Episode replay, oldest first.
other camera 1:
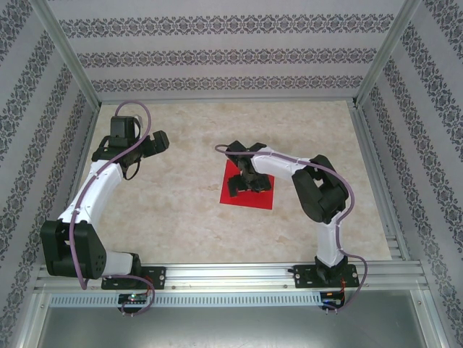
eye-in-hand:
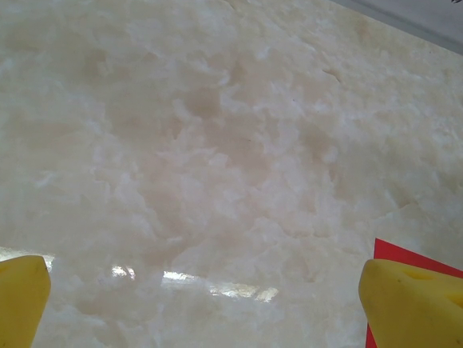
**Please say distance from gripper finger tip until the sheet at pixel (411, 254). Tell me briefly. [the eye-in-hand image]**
35.3cm away.

